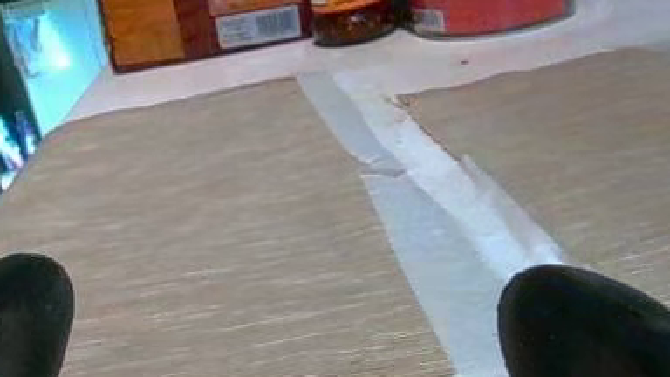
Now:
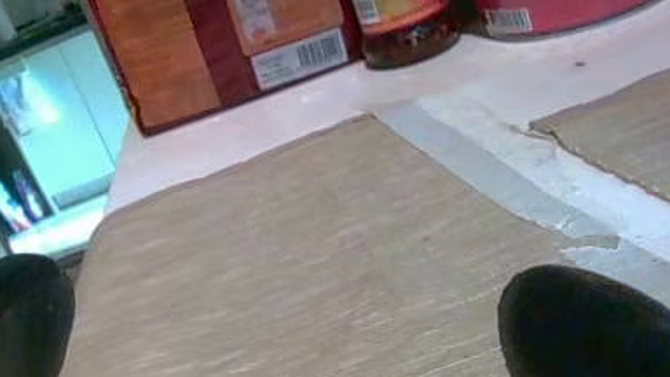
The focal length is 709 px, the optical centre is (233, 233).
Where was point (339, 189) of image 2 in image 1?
[241, 125]
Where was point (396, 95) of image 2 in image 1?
[322, 66]
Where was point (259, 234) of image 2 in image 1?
[167, 149]
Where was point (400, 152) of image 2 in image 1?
[299, 106]
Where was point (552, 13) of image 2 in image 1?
[461, 18]
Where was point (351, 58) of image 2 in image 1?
[303, 34]
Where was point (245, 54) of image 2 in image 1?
[211, 14]
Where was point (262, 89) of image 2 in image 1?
[222, 48]
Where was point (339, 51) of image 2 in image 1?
[294, 26]
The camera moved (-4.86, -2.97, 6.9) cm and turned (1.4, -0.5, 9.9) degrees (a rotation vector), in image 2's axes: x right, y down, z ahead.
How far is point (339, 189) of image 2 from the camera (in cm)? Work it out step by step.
Match in image 1: (241, 125)
Lens distortion: small
With the camera's turn undone = (241, 125) rotated by (-1.4, 0.5, -9.9) degrees = (230, 142)
Parallax in x = 230 - 339 = -109 px
Pixels from centre = 230 - 233 = -3 px
Depth = (focal length * move right - pixels from centre * move ahead) / parallax = (709 * (-4.86) - (-3) * 6.9) / (-109) = (-3445.74 - (-20.7)) / (-109) = -3425.04 / (-109) = 31.4 cm
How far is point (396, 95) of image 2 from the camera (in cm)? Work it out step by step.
Match in image 1: (322, 66)
Lens distortion: small
With the camera's turn undone = (322, 66) rotated by (-1.4, 0.5, -9.9) degrees = (299, 71)
Parallax in x = 299 - 396 = -97 px
Pixels from centre = 299 - 233 = 66 px
Depth = (focal length * move right - pixels from centre * move ahead) / parallax = (709 * (-4.86) - 66 * 6.9) / (-97) = (-3445.74 - 455.4) / (-97) = -3901.14 / (-97) = 40.2 cm
